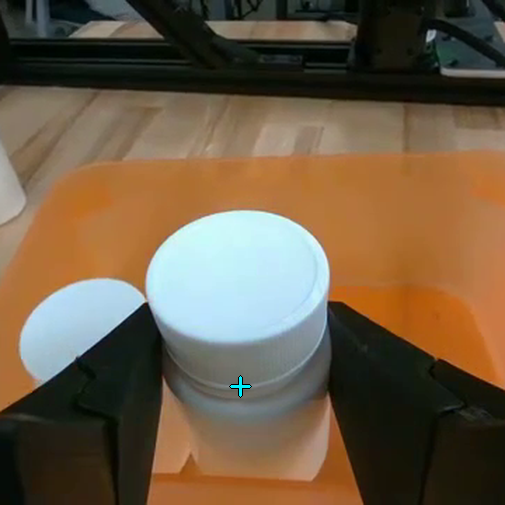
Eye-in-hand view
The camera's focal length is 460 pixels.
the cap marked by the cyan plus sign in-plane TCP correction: Left 0.003 m, then down 0.007 m
